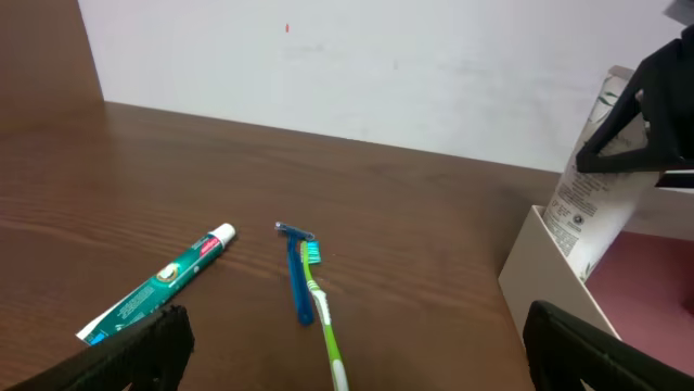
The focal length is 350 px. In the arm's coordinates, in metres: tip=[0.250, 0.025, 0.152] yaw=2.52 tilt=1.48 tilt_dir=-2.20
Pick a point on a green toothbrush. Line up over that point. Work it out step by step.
Green toothbrush: at (309, 246)
Spot straight below the gripper: below the image
Offset right in the image ≈ -0.021 m
Offset up in the image ≈ 0.216 m
Image right, in the arm's axes = (cos(yaw), sin(yaw)) = (cos(2.52), sin(2.52)) = (-0.813, 0.582)
Image up, in the arm's axes = (-sin(yaw), cos(yaw)) = (-0.582, -0.813)
Move = offset right × image right + offset up × image up = -0.021 × (-0.813, 0.582) + 0.216 × (-0.582, -0.813) = (-0.109, -0.188) m
Goal = tip + move = (0.250, 0.025) + (-0.109, -0.188) = (0.141, -0.163) m
Distance to move = √((-0.109)² + (-0.188)²) = 0.217 m
Already lined up (within 0.02 m)? 0.217 ≥ 0.02, so no
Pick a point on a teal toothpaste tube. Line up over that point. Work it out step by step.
Teal toothpaste tube: at (153, 293)
Spot straight below the gripper: below the image
Offset right in the image ≈ -0.140 m
Offset up in the image ≈ 0.135 m
Image right, in the arm's axes = (cos(yaw), sin(yaw)) = (cos(2.52), sin(2.52)) = (-0.813, 0.582)
Image up, in the arm's axes = (-sin(yaw), cos(yaw)) = (-0.582, -0.813)
Move = offset right × image right + offset up × image up = -0.140 × (-0.813, 0.582) + 0.135 × (-0.582, -0.813) = (0.035, -0.191) m
Goal = tip + move = (0.250, 0.025) + (0.035, -0.191) = (0.285, -0.166) m
Distance to move = √(0.035² + (-0.191)²) = 0.194 m
Already lined up (within 0.02 m)? 0.194 ≥ 0.02, so no
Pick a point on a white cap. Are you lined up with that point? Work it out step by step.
White cap: at (225, 231)
Spot straight below the gripper: below the image
Offset right in the image ≈ -0.105 m
Offset up in the image ≈ 0.214 m
Image right, in the arm's axes = (cos(yaw), sin(yaw)) = (cos(2.52), sin(2.52)) = (-0.813, 0.582)
Image up, in the arm's axes = (-sin(yaw), cos(yaw)) = (-0.582, -0.813)
Move = offset right × image right + offset up × image up = -0.105 × (-0.813, 0.582) + 0.214 × (-0.582, -0.813) = (-0.039, -0.235) m
Goal = tip + move = (0.250, 0.025) + (-0.039, -0.235) = (0.211, -0.210) m
Distance to move = √((-0.039)² + (-0.235)²) = 0.238 m
Lined up (within 0.02 m)? 0.238 ≥ 0.02, so no
